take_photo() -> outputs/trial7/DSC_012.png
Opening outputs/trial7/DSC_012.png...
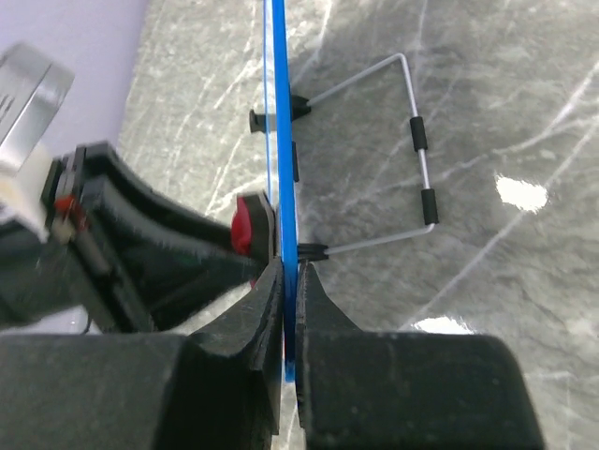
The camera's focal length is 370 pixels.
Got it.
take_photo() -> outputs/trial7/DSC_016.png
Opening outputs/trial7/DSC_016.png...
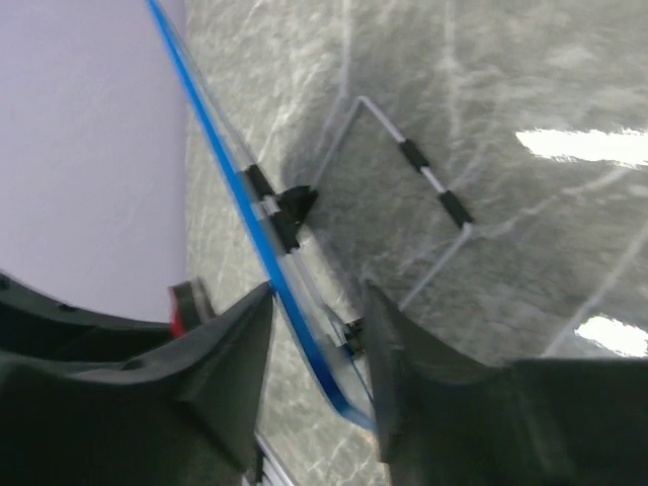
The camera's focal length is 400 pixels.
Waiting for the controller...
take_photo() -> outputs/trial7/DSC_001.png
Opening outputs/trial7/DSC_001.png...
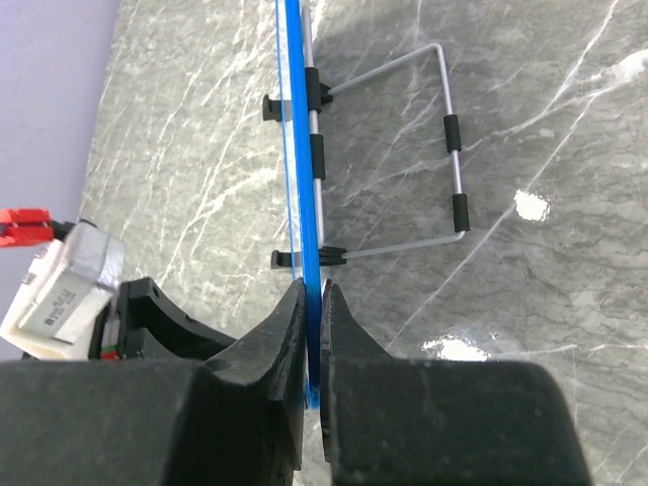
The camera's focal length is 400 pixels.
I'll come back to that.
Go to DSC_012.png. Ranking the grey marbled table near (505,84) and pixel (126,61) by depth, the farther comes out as pixel (126,61).
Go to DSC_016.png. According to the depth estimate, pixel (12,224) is six hundred thirty-two millimetres from the camera.
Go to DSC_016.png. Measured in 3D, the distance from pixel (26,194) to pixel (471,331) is seven hundred six millimetres.
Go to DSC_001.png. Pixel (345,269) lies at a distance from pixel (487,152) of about one hundred forty-five millimetres.
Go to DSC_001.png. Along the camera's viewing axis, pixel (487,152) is two hundred seventy-five millimetres out.
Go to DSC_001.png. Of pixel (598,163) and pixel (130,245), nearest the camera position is pixel (598,163).
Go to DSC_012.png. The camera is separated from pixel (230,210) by four hundred forty-six millimetres.
